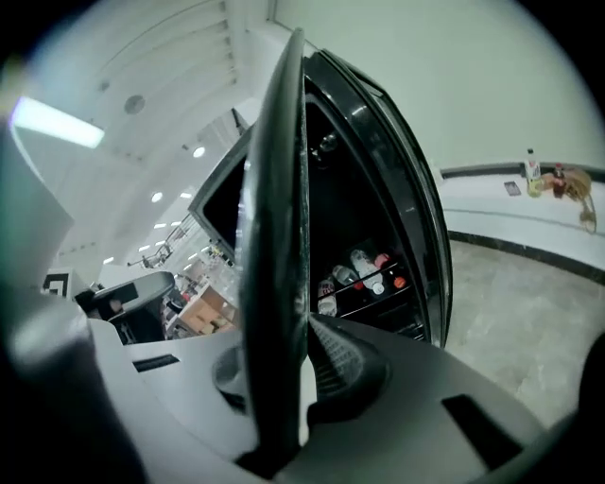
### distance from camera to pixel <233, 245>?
0.335 metres

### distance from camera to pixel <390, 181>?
0.205 metres

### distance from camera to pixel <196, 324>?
1.763 metres

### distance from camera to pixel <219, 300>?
2.044 metres

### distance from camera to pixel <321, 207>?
0.571 metres

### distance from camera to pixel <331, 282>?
0.560 metres

